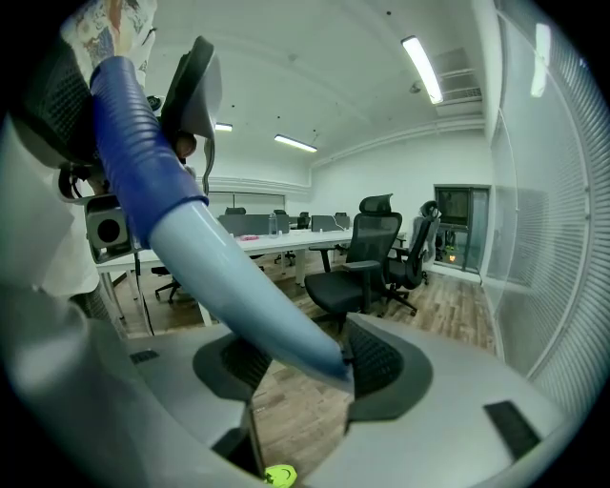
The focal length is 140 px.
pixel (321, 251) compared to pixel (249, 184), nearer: pixel (321, 251)
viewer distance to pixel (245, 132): 10.4 feet
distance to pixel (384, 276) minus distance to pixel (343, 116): -4.5 feet
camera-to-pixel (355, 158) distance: 11.8 feet
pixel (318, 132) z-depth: 11.2 feet
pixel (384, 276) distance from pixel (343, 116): 12.0 feet
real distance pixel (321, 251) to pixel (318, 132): 12.6 feet
